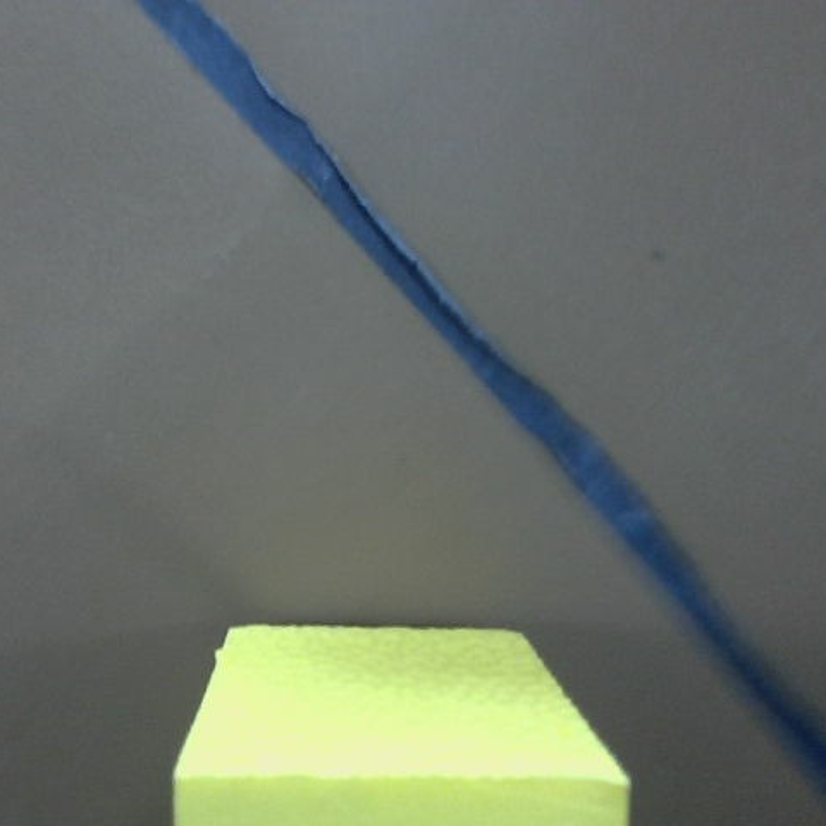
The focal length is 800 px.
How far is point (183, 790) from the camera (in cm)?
10.4
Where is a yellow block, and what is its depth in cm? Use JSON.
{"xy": [329, 727], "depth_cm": 11.9}
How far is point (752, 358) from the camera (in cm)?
16.9
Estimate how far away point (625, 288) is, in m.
0.169
